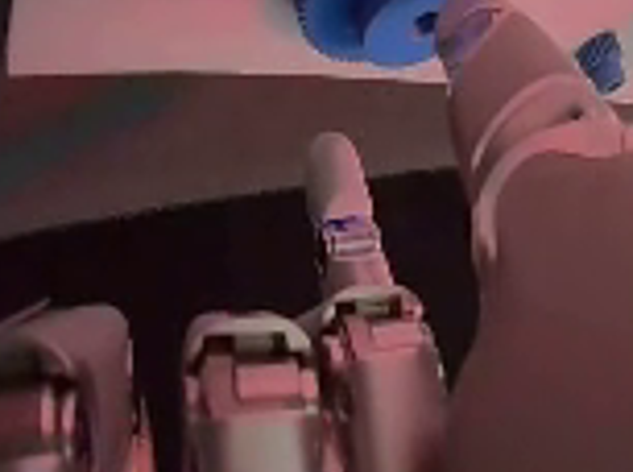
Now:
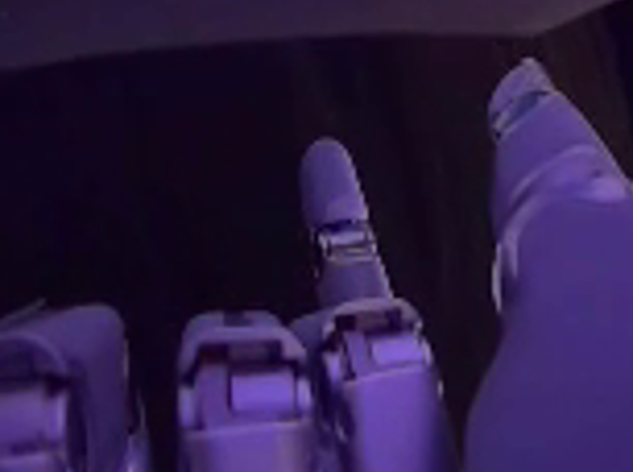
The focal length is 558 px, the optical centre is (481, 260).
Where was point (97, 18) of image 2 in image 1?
[428, 143]
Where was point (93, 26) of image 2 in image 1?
[424, 150]
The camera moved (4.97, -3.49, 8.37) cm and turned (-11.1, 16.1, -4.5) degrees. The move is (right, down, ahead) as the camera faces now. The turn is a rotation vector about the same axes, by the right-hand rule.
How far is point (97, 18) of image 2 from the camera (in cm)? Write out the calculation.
Match in image 1: (428, 143)
Lens distortion: too large to triangulate
Depth ≈ 18.3 cm
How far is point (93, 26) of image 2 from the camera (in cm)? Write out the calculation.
Match in image 1: (424, 150)
Lens distortion: too large to triangulate
Depth ≈ 18.5 cm
